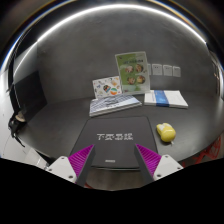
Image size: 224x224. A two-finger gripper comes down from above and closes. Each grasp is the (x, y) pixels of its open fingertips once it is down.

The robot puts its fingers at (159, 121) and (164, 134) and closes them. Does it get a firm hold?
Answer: No

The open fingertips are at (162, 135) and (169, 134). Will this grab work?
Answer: No

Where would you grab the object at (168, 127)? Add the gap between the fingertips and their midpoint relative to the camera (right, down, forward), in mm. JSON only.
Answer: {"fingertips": [[157, 138], [175, 135]], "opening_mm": 80, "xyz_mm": [199, 90, 259]}

